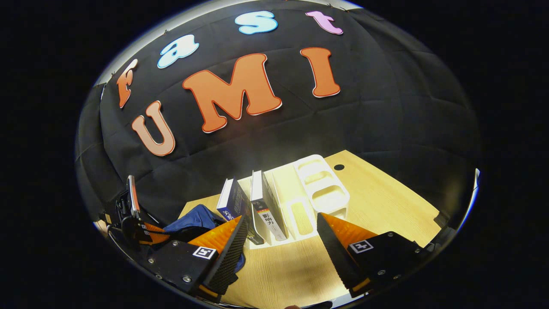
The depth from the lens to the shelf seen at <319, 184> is 0.389 meters.
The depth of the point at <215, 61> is 0.371 meters.
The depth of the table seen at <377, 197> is 0.390 meters.
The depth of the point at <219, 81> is 0.424 meters.
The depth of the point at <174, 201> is 0.712 meters.
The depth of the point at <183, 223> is 0.439 meters.
